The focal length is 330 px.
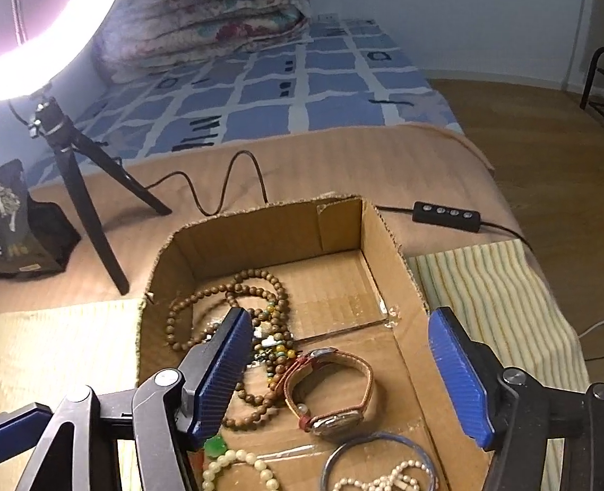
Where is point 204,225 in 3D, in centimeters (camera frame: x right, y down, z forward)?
(-7.8, -1.5, 25.2)

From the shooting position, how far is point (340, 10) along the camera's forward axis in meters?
1.137

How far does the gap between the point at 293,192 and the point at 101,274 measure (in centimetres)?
24.6

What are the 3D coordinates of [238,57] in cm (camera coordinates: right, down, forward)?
(-20.4, -55.3, 84.6)

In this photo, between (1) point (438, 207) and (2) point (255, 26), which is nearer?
(1) point (438, 207)

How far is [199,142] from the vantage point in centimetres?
50.8

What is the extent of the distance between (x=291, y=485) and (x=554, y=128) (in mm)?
1451

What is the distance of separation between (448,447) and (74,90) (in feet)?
3.966

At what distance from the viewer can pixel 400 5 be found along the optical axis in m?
1.099

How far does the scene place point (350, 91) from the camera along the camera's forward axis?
22.55 inches

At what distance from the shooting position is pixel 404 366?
214 millimetres

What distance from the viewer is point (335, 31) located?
96.4 centimetres

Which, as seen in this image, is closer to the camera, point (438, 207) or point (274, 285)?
point (274, 285)

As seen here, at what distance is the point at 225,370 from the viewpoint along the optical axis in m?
0.090

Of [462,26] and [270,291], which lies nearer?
[270,291]

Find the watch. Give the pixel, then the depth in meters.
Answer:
(331, 387), 0.212 meters

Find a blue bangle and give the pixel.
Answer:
[379, 482]

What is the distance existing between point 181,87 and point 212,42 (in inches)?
9.88

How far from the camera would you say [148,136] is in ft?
1.844
